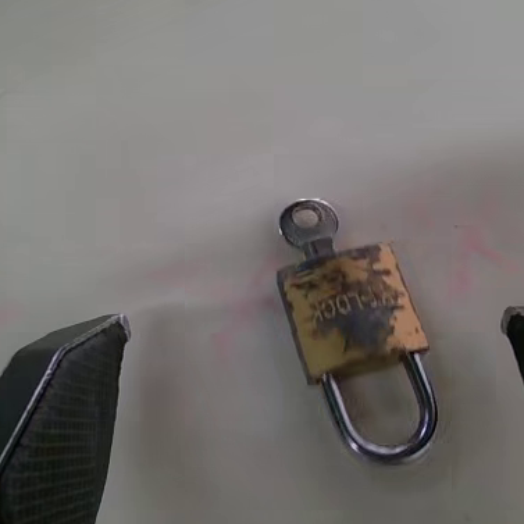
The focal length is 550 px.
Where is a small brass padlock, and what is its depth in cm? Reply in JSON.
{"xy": [355, 324], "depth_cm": 10.1}
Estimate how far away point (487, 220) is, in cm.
11.9
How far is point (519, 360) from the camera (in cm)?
9.1
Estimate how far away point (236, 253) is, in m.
0.118
